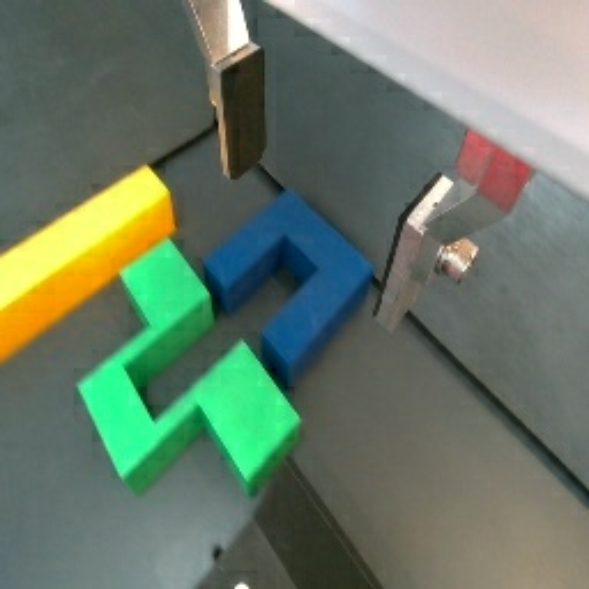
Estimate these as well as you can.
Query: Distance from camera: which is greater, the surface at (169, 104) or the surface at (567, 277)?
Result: the surface at (169, 104)
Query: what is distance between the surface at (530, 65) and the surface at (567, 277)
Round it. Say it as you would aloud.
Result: twenty-six centimetres
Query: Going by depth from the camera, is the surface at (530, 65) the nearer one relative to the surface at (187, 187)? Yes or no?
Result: yes
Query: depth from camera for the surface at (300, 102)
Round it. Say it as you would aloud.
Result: thirty-six centimetres
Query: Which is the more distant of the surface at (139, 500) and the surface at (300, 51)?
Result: the surface at (300, 51)
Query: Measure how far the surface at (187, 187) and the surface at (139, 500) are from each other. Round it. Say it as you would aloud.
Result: twenty-three centimetres
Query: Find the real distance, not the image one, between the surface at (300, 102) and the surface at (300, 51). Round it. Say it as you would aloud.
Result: four centimetres
